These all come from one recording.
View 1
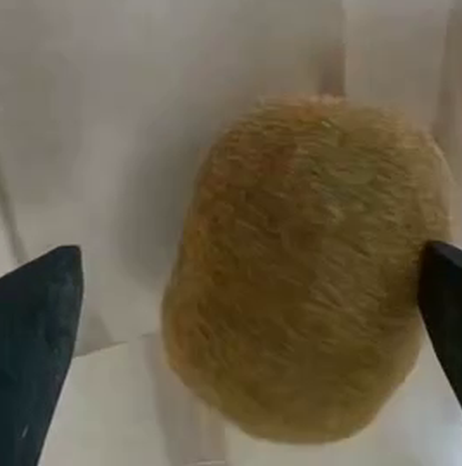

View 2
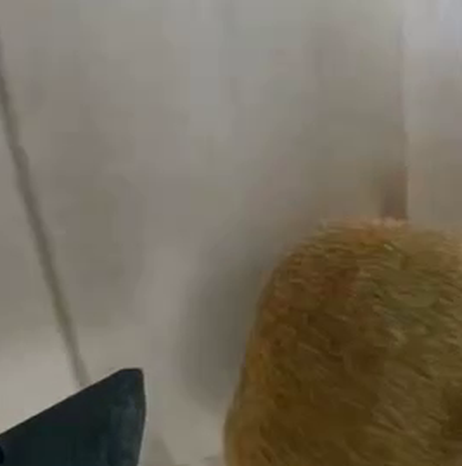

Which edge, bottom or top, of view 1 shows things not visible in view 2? bottom
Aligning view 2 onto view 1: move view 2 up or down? up
